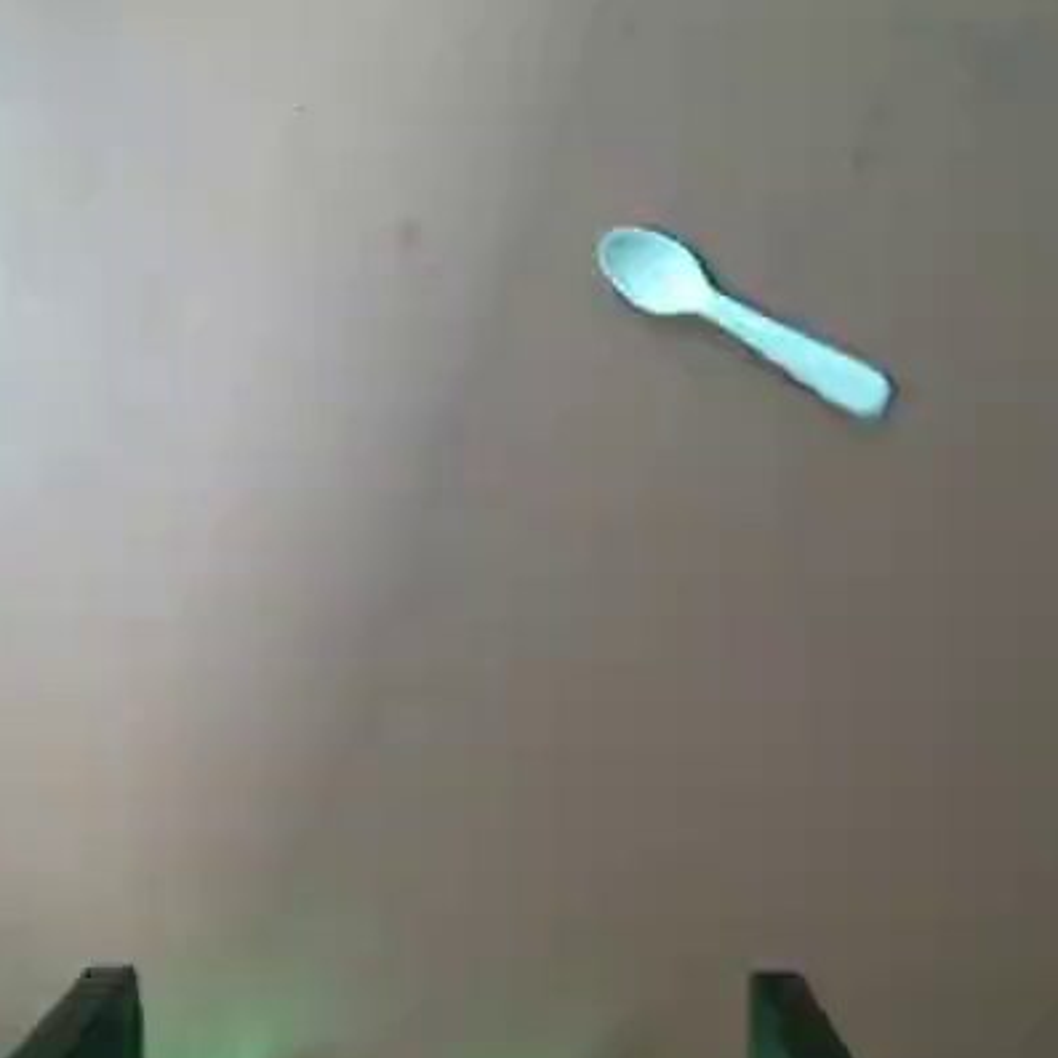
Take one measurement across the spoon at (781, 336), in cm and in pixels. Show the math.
Physical size ≈ 16.0 cm
Opposite edges: (601, 246), (892, 392)
Size in pixels = √((892 − 601)² + (392 − 246)²) = 326 px
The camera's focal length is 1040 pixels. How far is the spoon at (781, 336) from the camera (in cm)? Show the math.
Depth = focal length × physical size / size in pixels = 1040 × 16.0 / 326 = 51.0 cm
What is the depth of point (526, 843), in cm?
60.5
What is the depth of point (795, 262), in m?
0.49
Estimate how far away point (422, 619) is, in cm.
56.4
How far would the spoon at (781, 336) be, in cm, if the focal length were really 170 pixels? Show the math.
Depth = focal length × physical size / size in pixels = 170 × 16.0 / 326 = 8.3 cm
